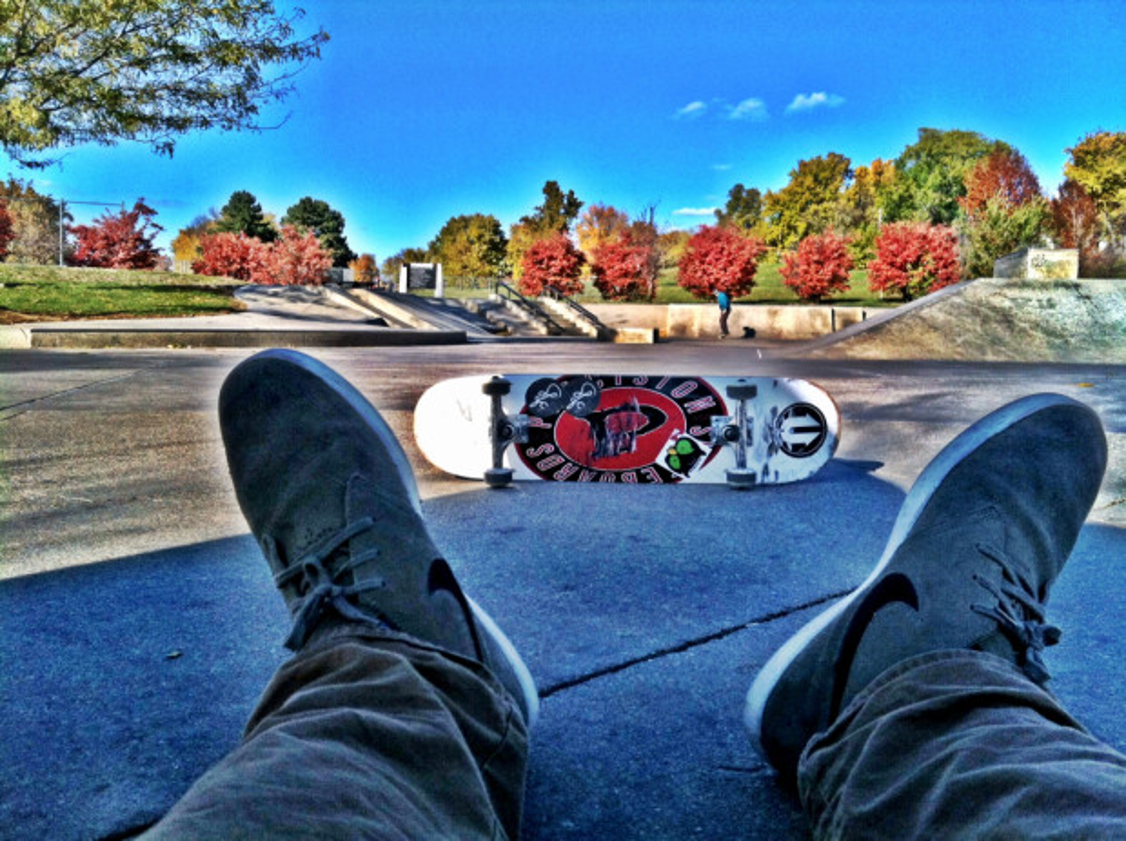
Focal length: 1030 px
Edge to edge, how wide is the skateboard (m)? Roughly 0.20 m.
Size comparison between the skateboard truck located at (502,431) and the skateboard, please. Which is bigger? Probably the skateboard.
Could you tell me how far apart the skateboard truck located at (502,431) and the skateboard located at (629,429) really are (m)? 0.24 m or so.
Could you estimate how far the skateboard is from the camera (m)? Approximately 1.93 m.
